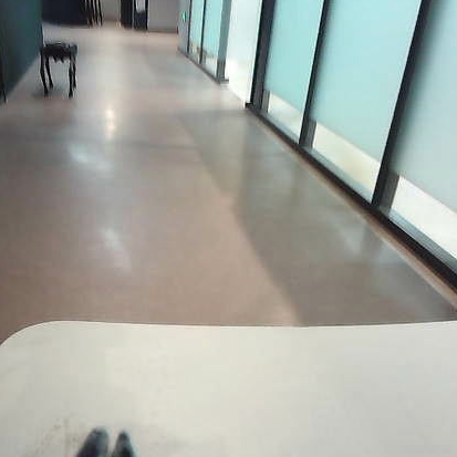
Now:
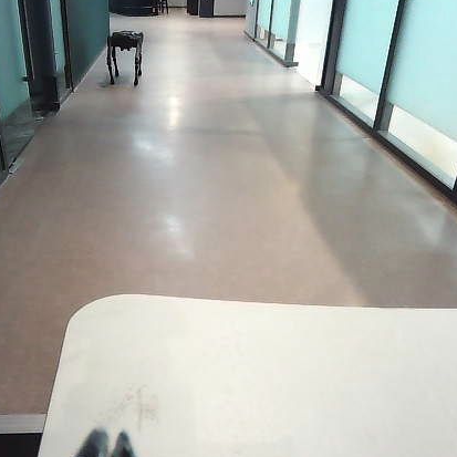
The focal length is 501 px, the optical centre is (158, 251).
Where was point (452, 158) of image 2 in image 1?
[369, 173]
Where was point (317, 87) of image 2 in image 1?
[246, 104]
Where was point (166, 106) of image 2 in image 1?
[101, 119]
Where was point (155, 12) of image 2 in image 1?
[89, 24]
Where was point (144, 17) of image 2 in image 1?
[78, 28]
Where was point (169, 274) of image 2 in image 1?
[106, 289]
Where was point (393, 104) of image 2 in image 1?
[316, 121]
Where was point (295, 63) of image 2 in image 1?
[226, 80]
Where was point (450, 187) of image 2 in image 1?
[369, 200]
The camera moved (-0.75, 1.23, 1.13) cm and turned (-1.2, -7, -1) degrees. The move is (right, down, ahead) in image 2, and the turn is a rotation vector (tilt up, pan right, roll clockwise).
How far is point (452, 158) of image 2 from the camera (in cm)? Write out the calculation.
Same point in image 1: (369, 173)
Lens distortion: small
Without the rotation = (369, 173) rotated by (1.2, 7, 1) degrees = (448, 161)
Parallax in x = 448 - 452 = -4 px, too small to triangulate
Depth: about 261.0 cm
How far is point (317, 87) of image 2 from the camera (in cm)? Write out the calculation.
Same point in image 1: (246, 104)
Lens distortion: small
Without the rotation = (246, 104) rotated by (1.2, 7, 1) degrees = (314, 90)
Parallax in x = 314 - 317 = -3 px, too small to triangulate
Depth: about 471.4 cm
